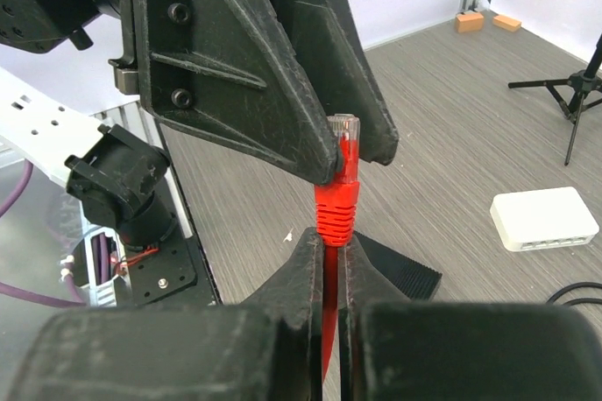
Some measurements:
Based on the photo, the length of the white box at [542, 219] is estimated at 4.2 in.
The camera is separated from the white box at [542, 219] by 17.1 in.
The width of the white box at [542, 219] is 2.8 in.
